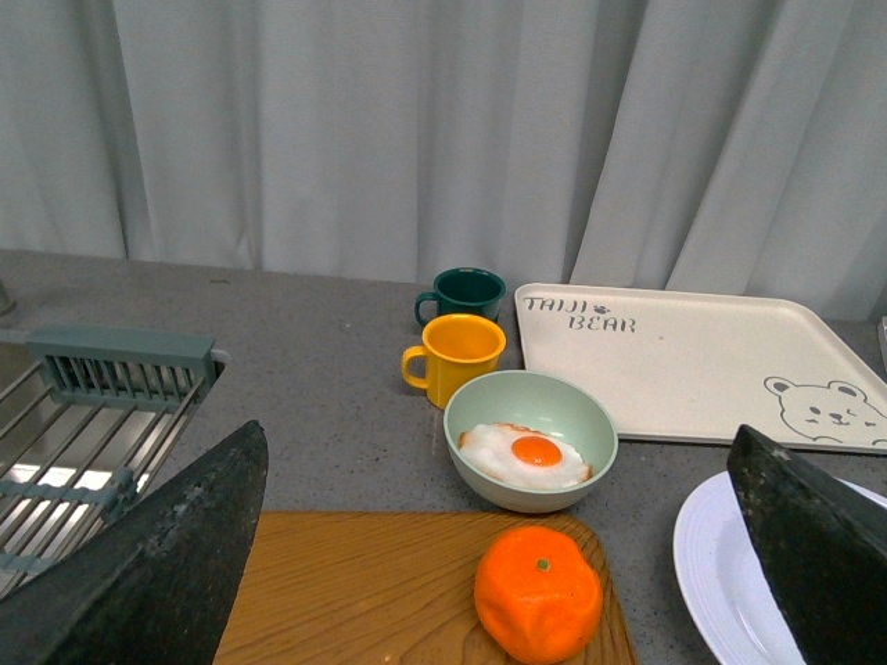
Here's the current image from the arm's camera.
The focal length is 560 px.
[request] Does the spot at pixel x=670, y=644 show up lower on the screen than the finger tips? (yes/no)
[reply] Yes.
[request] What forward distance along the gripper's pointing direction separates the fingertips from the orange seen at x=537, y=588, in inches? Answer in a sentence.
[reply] The approach depth from the fingertips to the orange seen at x=537, y=588 is about 4.6 in.
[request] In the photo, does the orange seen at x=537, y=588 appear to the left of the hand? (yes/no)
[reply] No.
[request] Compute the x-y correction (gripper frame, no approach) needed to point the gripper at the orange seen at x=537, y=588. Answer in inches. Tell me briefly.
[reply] You'd move 1.7 in to the right and 8.1 in down.
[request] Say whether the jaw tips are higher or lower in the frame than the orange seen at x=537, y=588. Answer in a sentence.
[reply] In the frame, the jaw tips appear higher than the orange seen at x=537, y=588.
